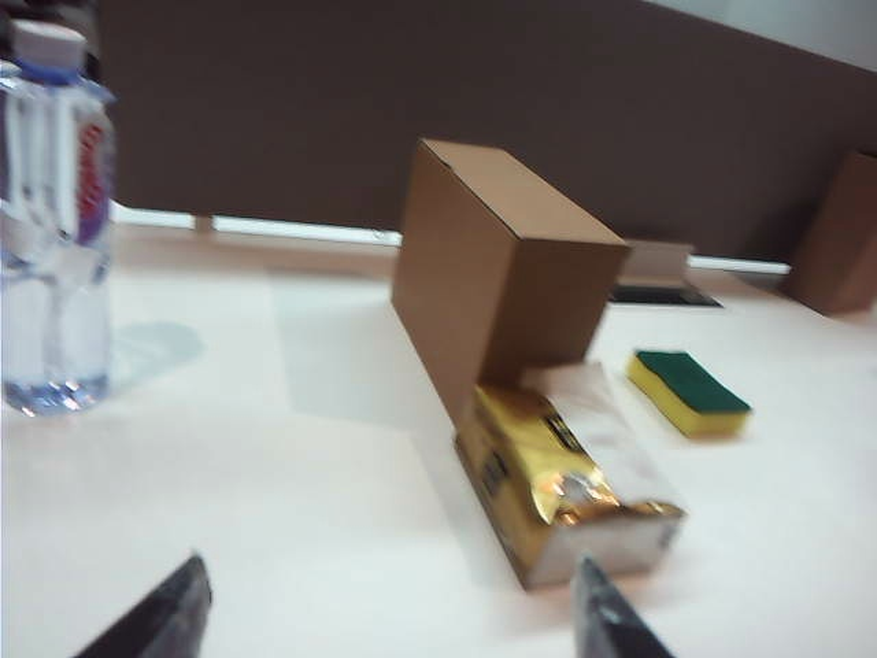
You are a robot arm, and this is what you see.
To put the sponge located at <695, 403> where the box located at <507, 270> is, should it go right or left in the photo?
Left
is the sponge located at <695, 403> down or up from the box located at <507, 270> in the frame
Down
